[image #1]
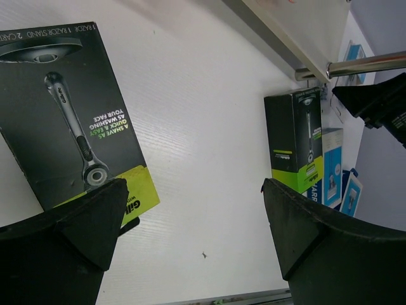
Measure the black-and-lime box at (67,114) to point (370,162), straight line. About 83.7 cm
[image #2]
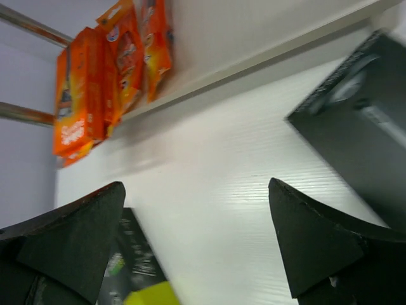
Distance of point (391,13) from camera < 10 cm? No
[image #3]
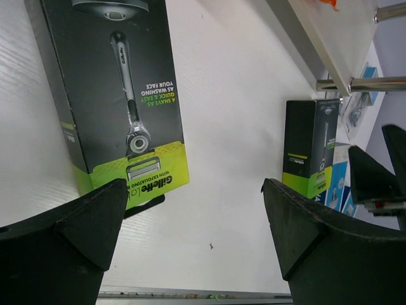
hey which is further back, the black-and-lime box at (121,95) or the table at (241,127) The table
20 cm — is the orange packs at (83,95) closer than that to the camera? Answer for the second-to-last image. No
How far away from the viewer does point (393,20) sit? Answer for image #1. About 62.3 cm
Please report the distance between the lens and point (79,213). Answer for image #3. About 9.5 cm
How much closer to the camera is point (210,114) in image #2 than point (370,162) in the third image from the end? 41.3 cm
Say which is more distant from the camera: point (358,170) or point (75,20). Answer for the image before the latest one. Point (75,20)
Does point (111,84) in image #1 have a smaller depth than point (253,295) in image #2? Yes
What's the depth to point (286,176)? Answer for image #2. About 26.9 cm
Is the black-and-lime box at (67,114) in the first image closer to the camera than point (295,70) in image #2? Yes
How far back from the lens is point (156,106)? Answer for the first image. About 31.0 cm
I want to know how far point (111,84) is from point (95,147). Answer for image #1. About 5.7 cm
